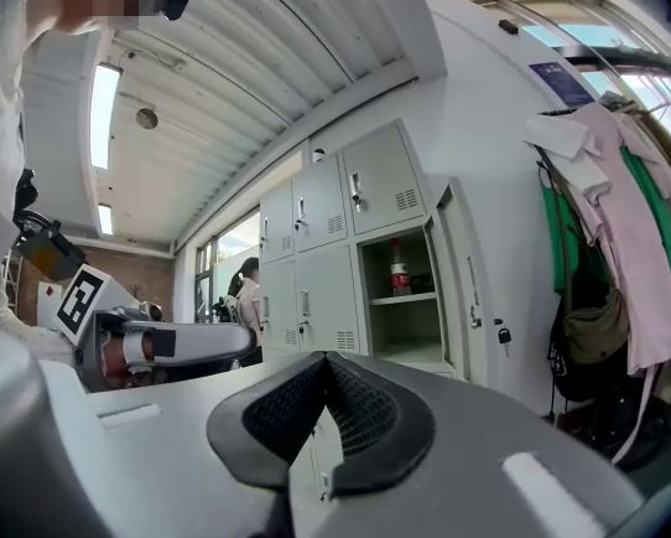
estimated 3D distance, the spot at (x=300, y=237) to the bottle at pixel (x=400, y=267) - 0.5 m
direct distance the spot at (x=261, y=146)–the spot at (x=188, y=258) - 2.8 m
range the spot at (x=216, y=148) to the spot at (x=213, y=275) - 2.1 m
